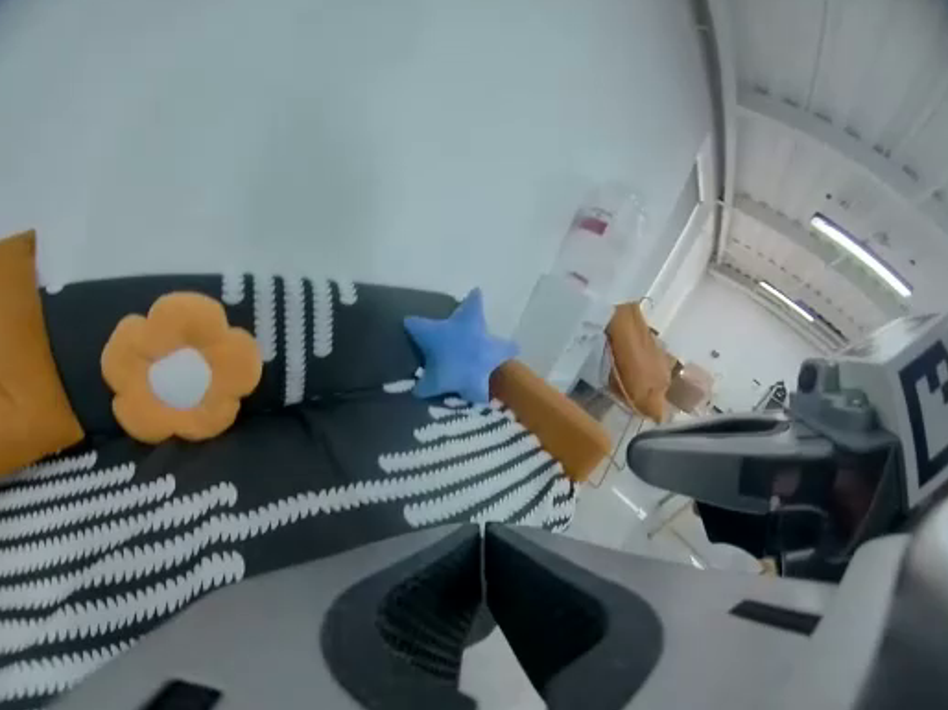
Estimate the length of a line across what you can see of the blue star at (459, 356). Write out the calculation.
Real span ≈ 27.1 cm
Endpoints: (444, 319), (478, 401)
Apparent span = √((478 - 444)² + (401 - 319)²) = 89 px
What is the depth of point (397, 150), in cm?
50.7
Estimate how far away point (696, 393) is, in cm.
347.3
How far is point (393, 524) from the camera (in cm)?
48.5
